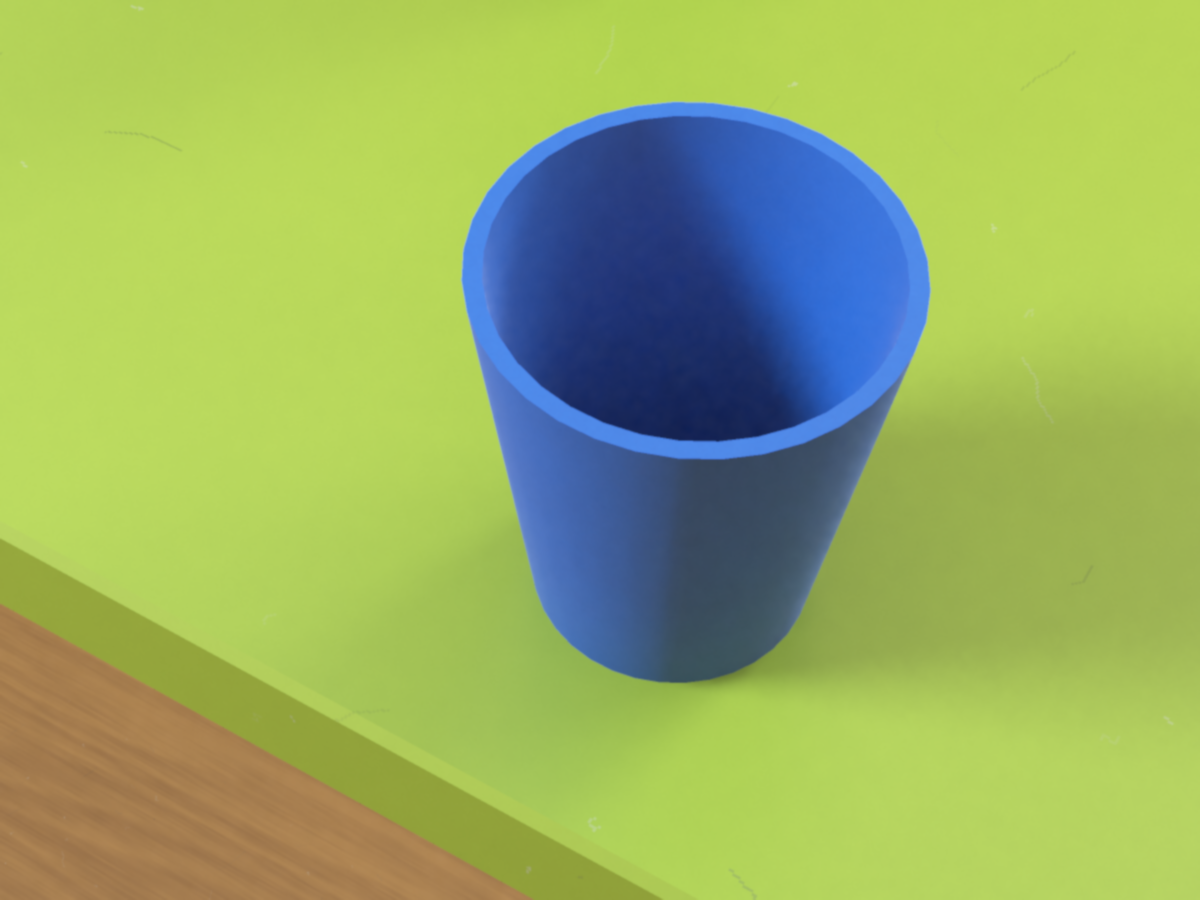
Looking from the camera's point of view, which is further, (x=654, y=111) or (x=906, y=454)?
(x=906, y=454)

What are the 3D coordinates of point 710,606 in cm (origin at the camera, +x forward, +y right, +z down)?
(37.0, 1.7, 2.5)

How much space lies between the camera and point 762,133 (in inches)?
14.39

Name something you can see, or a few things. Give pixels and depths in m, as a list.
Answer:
- cup (688, 338): 0.399 m

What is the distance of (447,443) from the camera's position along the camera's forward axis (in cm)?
42.4

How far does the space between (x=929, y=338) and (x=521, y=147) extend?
0.297 feet

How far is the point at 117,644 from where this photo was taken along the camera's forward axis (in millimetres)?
419

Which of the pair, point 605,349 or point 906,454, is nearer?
point 605,349

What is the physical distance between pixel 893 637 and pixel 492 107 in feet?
0.469

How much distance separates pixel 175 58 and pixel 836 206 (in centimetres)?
17.3

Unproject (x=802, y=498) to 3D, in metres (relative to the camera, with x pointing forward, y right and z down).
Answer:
(0.346, 0.030, 0.007)

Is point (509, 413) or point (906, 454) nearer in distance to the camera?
point (509, 413)

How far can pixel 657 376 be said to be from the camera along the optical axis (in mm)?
405

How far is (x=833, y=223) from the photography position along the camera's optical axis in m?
0.368

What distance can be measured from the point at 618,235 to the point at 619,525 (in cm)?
5.5

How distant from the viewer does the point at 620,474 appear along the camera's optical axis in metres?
0.335

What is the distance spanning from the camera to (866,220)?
1.183 ft

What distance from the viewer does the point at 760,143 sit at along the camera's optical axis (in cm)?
36.7
